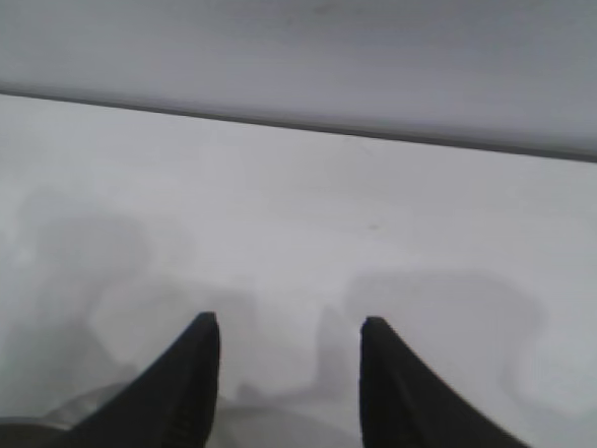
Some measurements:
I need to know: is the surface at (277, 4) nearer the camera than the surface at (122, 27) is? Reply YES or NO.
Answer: YES.
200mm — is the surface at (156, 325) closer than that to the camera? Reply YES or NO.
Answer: NO.
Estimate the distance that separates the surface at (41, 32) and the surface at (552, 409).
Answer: The distance is about 383mm.
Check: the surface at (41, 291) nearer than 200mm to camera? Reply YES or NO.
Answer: NO.
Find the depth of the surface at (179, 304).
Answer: The surface at (179, 304) sits about 270mm away.
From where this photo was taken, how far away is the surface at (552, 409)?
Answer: The surface at (552, 409) sits about 217mm away.
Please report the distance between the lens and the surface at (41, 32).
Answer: Somewhere near 364mm.
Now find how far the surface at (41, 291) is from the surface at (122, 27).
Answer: It's about 174mm.
